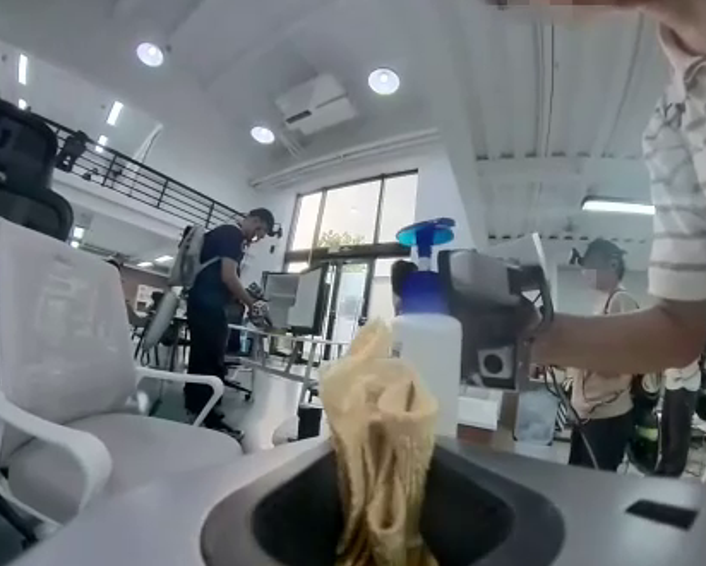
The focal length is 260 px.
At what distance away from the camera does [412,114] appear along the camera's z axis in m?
4.66

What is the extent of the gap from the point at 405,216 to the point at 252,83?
4060mm

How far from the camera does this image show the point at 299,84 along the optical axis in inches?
175.02

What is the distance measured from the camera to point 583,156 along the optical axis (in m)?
1.72

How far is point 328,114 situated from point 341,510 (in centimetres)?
567.2

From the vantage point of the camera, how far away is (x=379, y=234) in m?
5.11

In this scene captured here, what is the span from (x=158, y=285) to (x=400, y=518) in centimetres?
648.4

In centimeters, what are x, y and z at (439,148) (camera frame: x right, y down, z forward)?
(163.0, -263.5, 463.0)

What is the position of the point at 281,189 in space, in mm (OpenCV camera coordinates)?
(-1761, -2326, 6249)

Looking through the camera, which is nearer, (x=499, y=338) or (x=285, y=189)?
(x=499, y=338)

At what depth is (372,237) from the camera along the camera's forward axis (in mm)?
5170

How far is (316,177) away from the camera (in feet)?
19.08

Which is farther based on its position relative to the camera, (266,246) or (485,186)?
(266,246)

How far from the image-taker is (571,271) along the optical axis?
3.12 meters

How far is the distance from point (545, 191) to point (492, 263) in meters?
2.99

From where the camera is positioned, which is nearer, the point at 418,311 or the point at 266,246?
the point at 418,311

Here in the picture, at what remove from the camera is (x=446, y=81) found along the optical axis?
1.40 m

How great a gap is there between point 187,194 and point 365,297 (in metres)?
4.31

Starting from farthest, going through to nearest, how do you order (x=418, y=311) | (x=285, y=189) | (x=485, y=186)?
(x=285, y=189) > (x=485, y=186) > (x=418, y=311)

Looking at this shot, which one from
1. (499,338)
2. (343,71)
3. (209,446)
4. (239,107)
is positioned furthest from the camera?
(239,107)

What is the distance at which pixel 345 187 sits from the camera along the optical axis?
228.70 inches

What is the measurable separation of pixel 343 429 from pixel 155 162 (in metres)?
6.34

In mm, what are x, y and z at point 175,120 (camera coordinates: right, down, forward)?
(-3601, -3350, 4370)
